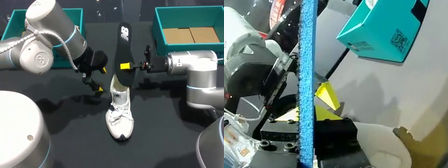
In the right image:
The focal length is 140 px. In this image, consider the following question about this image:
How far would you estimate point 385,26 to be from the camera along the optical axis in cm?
28.2

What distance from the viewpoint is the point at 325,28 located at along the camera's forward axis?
2411mm

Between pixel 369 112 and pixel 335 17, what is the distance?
2.440m

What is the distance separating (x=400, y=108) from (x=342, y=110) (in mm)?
243

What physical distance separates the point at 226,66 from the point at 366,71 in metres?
0.428

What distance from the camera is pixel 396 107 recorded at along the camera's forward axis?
0.834 feet

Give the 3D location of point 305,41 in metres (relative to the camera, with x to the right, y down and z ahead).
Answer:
(-0.014, -0.020, 0.061)

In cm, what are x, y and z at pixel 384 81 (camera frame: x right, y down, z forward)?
(12.8, -0.2, 34.8)

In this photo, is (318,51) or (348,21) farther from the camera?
(318,51)

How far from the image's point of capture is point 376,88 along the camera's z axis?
366 mm

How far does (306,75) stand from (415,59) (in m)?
0.290

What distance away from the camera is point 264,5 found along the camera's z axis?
4.752 m

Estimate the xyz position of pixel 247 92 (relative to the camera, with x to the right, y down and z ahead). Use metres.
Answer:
(-0.135, 0.019, 0.185)

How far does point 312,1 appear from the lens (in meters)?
0.056

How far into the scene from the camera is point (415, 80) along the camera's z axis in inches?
9.60

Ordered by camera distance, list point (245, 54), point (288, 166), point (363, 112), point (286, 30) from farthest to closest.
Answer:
point (286, 30) → point (363, 112) → point (245, 54) → point (288, 166)

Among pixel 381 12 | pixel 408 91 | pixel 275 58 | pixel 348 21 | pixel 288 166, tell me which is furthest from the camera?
pixel 348 21

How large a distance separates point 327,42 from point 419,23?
2322mm

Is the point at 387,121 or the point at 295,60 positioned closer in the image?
the point at 295,60

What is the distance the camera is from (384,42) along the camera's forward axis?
0.965 feet

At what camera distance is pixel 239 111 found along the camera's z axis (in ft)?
7.823

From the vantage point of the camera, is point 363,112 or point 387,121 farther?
point 363,112

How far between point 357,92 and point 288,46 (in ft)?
7.908
